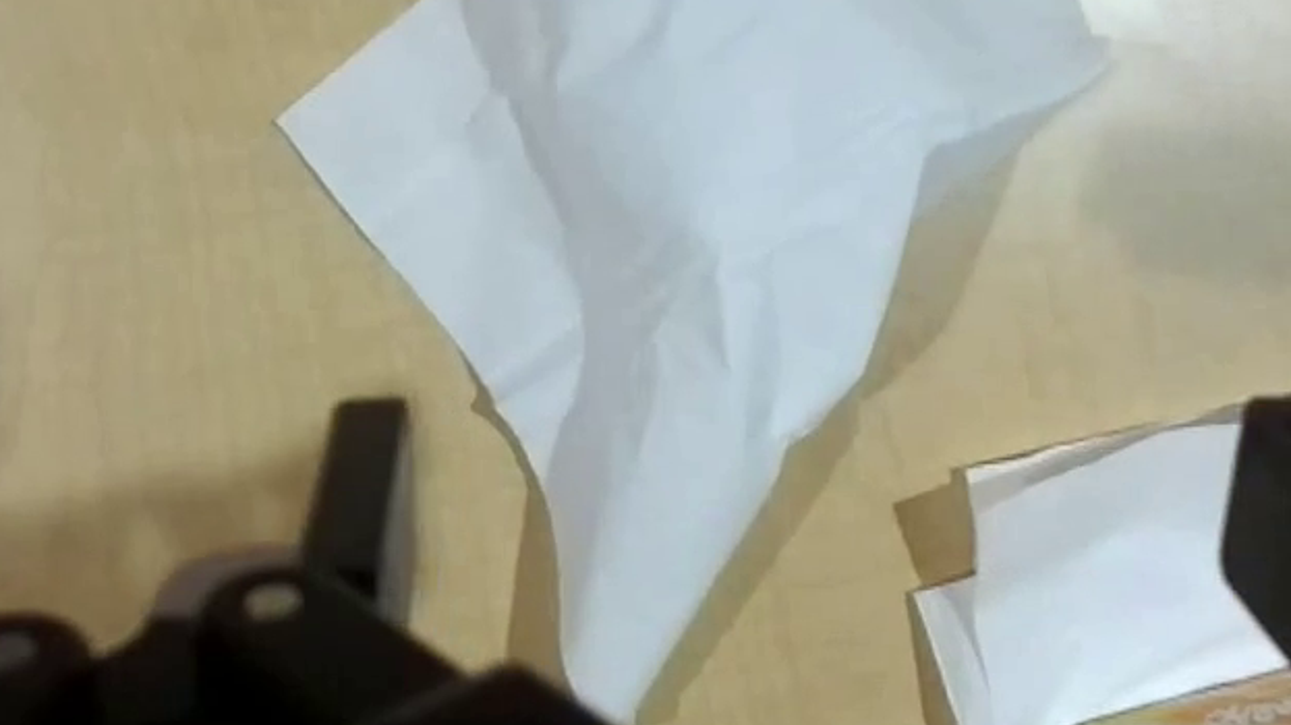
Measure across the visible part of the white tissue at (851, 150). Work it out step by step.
Physical size ≈ 16.3 cm
Endpoints: (464, 352), (1086, 29)
Size in the image = √((1086 − 464)² + (352 − 29)²) = 701 px
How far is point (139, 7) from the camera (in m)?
0.343
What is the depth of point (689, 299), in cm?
31.3
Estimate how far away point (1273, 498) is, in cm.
15.1
